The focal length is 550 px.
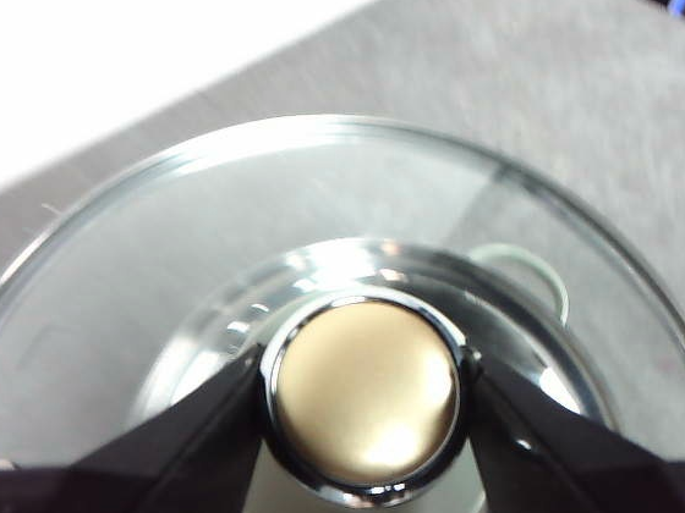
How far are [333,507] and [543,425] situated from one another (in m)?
0.06

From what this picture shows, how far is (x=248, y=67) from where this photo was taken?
0.65 m

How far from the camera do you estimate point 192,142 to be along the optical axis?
21.7cm

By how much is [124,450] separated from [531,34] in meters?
0.73

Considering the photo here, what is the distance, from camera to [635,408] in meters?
0.41

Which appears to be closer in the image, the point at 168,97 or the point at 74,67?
the point at 74,67

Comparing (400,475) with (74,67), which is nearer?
(400,475)

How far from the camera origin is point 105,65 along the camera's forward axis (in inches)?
21.12

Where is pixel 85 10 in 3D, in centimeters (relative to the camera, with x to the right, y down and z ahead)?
(-22.3, -21.4, 49.0)

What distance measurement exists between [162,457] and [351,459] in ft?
0.11

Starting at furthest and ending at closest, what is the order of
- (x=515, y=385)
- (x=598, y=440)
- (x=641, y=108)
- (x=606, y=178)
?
(x=641, y=108), (x=606, y=178), (x=515, y=385), (x=598, y=440)

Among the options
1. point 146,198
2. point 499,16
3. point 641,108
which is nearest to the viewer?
point 146,198

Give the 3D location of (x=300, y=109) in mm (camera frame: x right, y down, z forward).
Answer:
(-46, -162, 610)

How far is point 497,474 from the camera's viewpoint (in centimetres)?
10.1

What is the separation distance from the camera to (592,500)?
2.75 inches

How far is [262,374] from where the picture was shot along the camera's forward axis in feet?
0.38

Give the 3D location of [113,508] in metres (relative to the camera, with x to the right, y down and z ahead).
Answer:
(-0.025, 0.028, 0.064)

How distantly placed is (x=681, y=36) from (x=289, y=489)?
0.79 metres

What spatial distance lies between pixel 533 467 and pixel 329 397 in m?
0.04

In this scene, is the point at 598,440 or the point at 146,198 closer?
the point at 598,440

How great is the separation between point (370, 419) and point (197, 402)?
0.03 m

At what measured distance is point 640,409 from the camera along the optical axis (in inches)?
16.21

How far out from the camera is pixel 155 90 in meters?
0.59
